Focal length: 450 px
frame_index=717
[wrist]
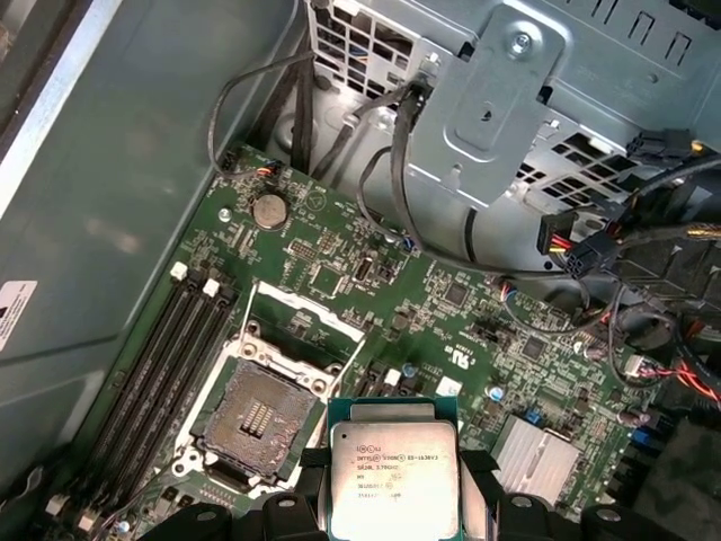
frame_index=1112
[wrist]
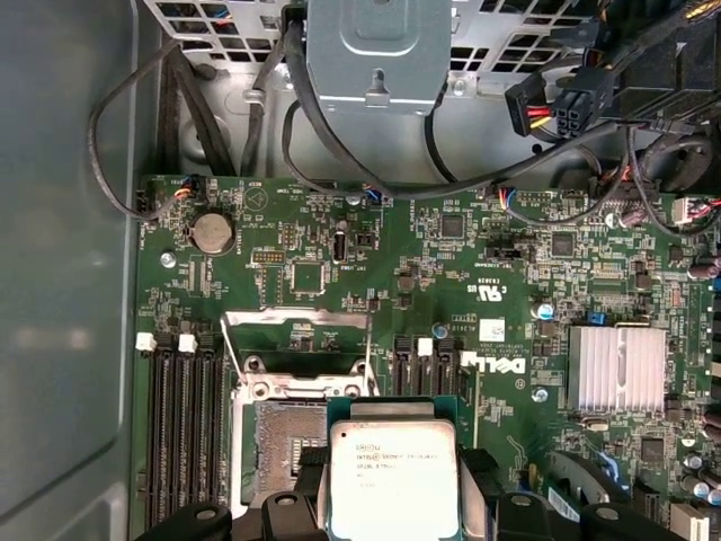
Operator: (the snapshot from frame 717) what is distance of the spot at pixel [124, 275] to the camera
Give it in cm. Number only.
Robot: 22.7
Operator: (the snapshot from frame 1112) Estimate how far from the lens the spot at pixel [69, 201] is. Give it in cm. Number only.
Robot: 17.7
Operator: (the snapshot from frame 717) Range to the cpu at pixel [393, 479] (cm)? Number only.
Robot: 14.2
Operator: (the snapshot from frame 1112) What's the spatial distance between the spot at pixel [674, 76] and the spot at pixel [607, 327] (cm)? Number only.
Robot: 12.0
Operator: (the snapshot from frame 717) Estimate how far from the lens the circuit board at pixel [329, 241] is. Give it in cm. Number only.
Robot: 27.0
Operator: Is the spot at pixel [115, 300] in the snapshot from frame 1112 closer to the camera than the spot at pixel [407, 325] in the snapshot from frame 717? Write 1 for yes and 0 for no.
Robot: 1
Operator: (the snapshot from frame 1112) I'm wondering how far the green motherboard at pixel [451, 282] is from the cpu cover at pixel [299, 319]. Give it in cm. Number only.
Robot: 8.1
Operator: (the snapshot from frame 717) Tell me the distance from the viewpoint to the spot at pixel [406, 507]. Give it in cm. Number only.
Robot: 14.1
